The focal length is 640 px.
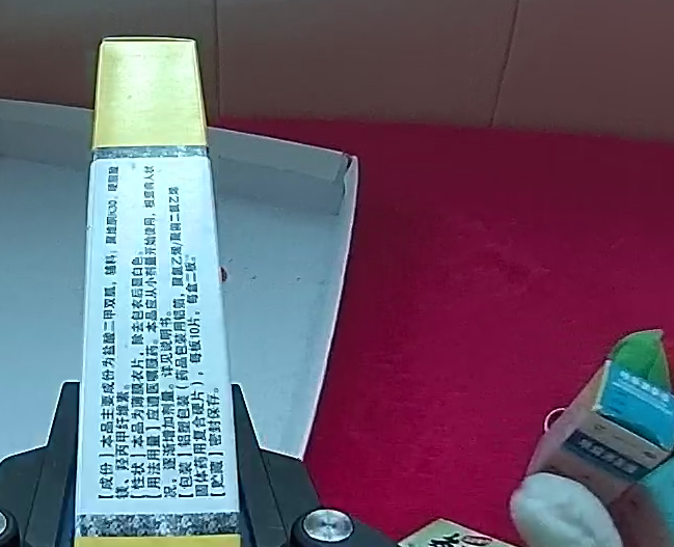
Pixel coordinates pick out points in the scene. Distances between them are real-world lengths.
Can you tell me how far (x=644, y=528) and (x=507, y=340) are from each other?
0.120 m

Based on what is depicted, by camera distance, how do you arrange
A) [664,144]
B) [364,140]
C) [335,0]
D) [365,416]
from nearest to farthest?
[365,416], [335,0], [364,140], [664,144]

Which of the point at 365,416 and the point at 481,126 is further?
the point at 481,126

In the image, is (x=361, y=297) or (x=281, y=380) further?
(x=361, y=297)

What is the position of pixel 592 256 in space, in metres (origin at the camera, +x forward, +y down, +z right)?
(0.367, -0.008, 0.157)

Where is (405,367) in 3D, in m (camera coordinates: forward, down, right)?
(0.298, 0.044, 0.033)

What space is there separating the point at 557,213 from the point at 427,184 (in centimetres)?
8.7

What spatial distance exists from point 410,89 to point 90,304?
0.368m

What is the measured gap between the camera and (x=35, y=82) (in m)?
0.386

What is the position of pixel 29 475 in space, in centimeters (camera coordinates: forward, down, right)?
(8.3, 3.1, -4.3)

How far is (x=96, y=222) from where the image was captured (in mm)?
95

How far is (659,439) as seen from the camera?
204 millimetres

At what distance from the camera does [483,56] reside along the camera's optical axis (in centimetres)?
40.7

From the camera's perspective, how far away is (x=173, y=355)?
8.6cm

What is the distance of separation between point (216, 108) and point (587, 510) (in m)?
0.336

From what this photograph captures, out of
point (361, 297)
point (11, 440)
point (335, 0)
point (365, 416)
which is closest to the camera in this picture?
point (11, 440)

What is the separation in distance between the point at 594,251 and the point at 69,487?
1.149ft

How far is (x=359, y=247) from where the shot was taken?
0.347 metres

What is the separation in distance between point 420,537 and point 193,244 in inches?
6.94

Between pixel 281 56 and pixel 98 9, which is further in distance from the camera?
pixel 281 56

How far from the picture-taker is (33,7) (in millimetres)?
347

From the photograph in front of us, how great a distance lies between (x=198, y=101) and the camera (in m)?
0.115

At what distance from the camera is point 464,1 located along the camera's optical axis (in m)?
0.379
